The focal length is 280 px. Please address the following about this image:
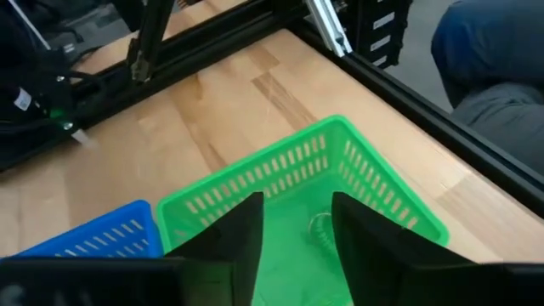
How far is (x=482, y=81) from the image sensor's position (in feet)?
1.824

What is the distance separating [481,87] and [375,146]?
0.475m

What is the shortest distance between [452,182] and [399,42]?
386 millimetres

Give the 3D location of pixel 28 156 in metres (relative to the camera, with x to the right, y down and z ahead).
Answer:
(-0.276, 0.001, 0.306)

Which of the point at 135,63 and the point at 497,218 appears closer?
the point at 497,218

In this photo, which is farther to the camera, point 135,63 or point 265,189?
point 135,63

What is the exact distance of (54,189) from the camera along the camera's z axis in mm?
290

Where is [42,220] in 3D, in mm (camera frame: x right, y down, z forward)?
(-229, 64, 270)

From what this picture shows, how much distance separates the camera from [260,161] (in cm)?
20.3

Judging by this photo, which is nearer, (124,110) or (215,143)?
(215,143)

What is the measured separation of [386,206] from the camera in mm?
191

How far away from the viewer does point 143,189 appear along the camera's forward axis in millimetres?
271

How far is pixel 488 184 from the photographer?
0.220 metres

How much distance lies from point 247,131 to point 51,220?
21.3 cm

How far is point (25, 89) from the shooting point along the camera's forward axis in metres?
0.305

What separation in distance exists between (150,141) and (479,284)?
317 millimetres

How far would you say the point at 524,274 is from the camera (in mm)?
35
